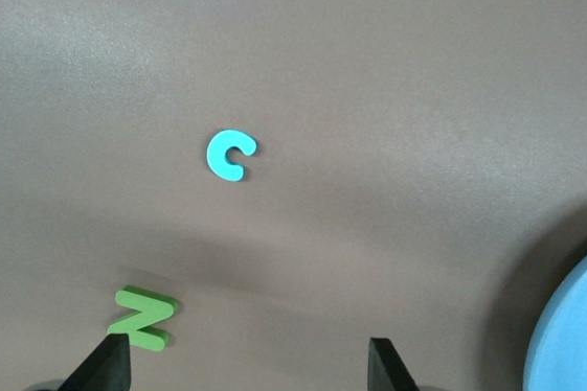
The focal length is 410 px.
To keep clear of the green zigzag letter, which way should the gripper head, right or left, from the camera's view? Right
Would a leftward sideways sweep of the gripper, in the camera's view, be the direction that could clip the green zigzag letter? Yes
